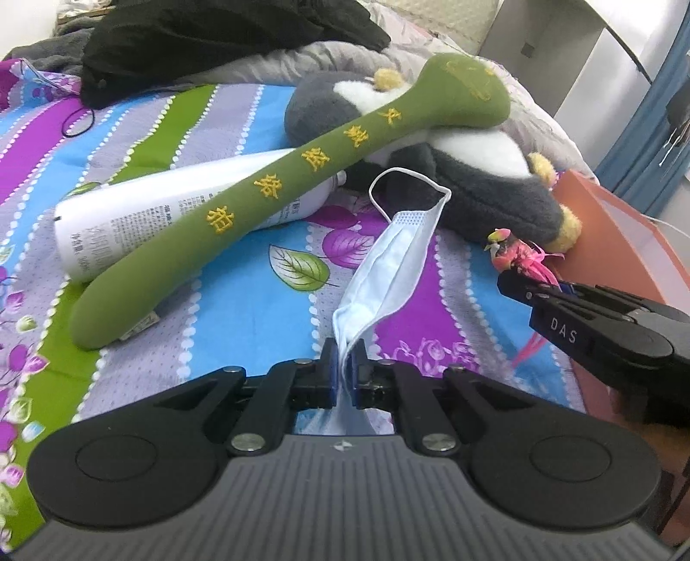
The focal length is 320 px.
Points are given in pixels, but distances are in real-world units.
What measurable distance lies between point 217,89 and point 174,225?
29.1 cm

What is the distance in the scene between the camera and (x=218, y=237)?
7.08 inches

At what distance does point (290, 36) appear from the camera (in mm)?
375

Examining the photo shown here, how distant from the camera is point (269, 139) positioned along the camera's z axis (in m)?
0.32

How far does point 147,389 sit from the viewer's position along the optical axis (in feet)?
0.47

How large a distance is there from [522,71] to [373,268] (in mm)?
2274

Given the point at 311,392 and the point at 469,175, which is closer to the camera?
the point at 311,392

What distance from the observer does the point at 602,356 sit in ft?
0.34

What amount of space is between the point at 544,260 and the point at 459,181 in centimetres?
15.3

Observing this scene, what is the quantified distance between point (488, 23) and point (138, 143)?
201.7cm

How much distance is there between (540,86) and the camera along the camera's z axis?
150.3 centimetres

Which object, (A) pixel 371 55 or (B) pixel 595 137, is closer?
(A) pixel 371 55

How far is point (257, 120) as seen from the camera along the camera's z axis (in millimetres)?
342

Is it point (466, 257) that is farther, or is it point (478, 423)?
point (466, 257)

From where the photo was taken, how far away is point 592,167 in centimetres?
176.5

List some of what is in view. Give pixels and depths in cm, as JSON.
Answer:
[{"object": "striped floral bedsheet", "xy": [242, 311], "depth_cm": 19.8}, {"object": "light blue face mask", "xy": [390, 268], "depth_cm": 15.7}, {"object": "white bottle", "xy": [172, 215], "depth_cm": 18.1}]

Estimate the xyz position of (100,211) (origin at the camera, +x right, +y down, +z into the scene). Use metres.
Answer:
(-0.152, -0.037, 0.157)

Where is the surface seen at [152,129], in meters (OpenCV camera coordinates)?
(-0.208, -0.153, 0.282)
